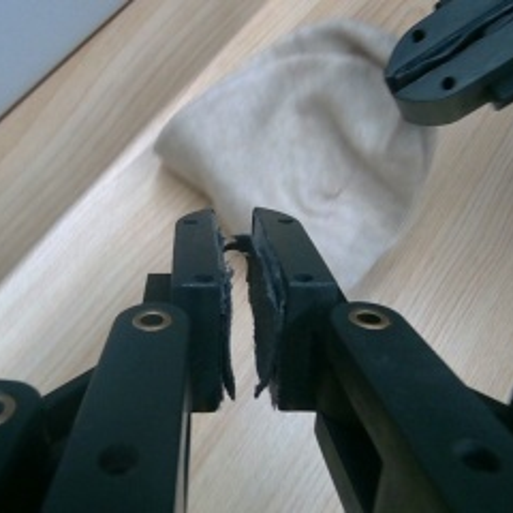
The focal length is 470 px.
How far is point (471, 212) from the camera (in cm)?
19.6
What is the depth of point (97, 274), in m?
0.167
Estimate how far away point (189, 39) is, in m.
0.203
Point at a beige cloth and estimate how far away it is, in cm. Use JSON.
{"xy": [293, 142], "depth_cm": 17.9}
